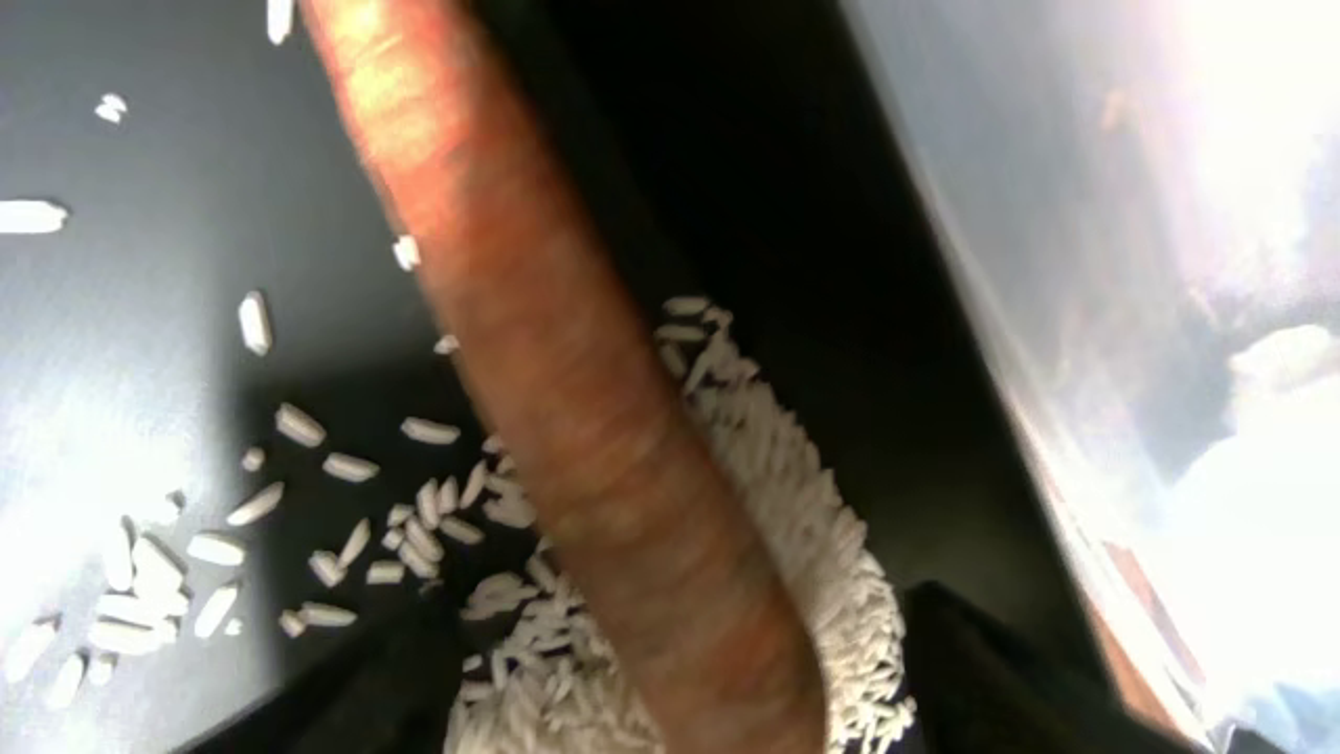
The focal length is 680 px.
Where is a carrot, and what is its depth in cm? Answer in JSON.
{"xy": [643, 520], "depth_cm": 7.9}
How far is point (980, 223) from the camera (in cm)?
11.7
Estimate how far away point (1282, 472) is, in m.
0.13
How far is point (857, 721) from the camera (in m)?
0.13
